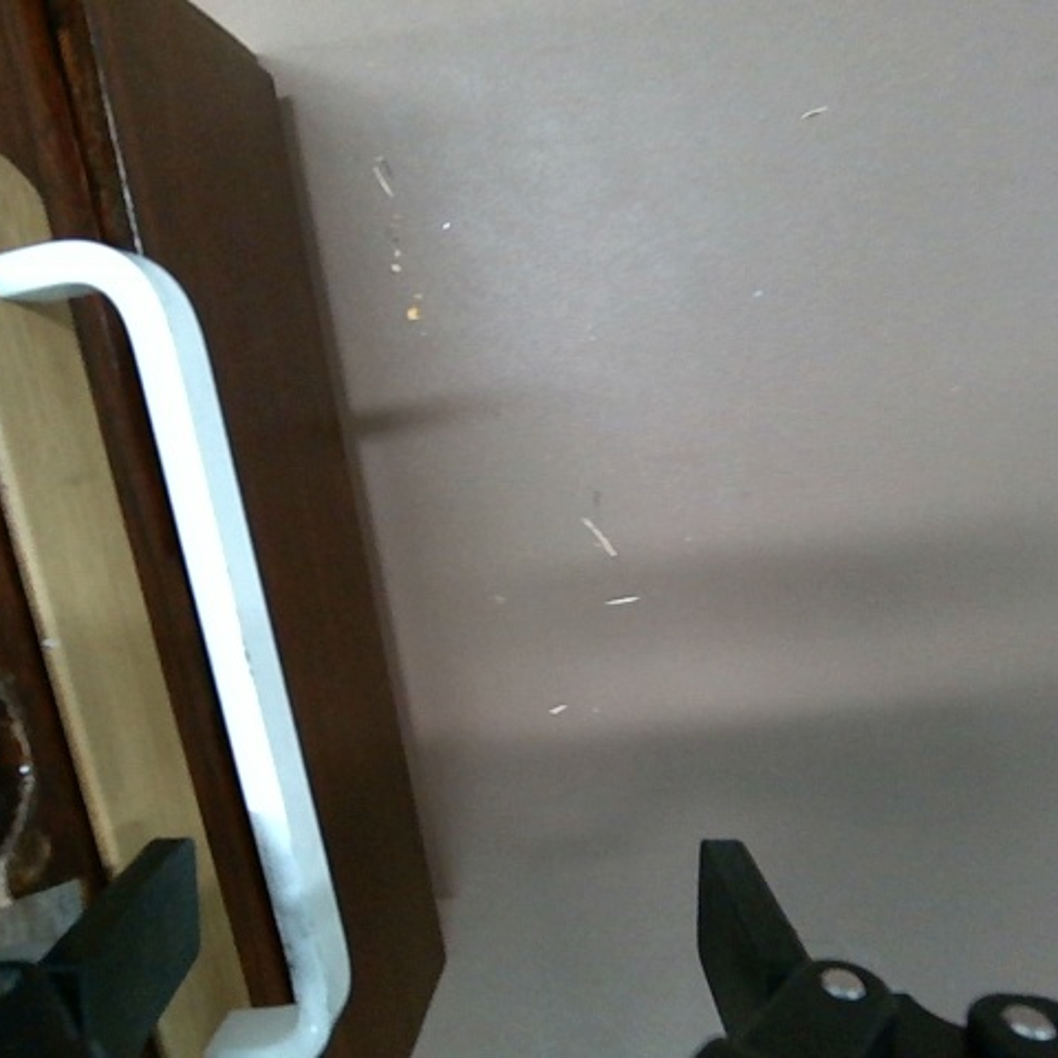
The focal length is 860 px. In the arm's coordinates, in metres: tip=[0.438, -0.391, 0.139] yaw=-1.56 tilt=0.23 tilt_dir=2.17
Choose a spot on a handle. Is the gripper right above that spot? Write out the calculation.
Handle: pixel (212, 598)
Spot straight below the gripper: (550, 627)
Gap right in the image ≈ -0.039 m
Gap up in the image ≈ 0.053 m
Image right, in the arm's axes = (cos(yaw), sin(yaw)) = (cos(-1.56), sin(-1.56)) = (0.011, -1.000)
Image up, in the arm's axes = (-sin(yaw), cos(yaw)) = (1.000, 0.011)
Move = gap right · image right + gap up · image up = -0.039 · (0.011, -1.000) + 0.053 · (1.000, 0.011) = (0.053, 0.040) m
New position = tip + move = (0.438, -0.391) + (0.053, 0.040) = (0.491, -0.351) m
Length of the move = √(0.053² + 0.040²) = 0.066 m
Lined up (within 0.02 m)? 0.066 ≥ 0.02, so no
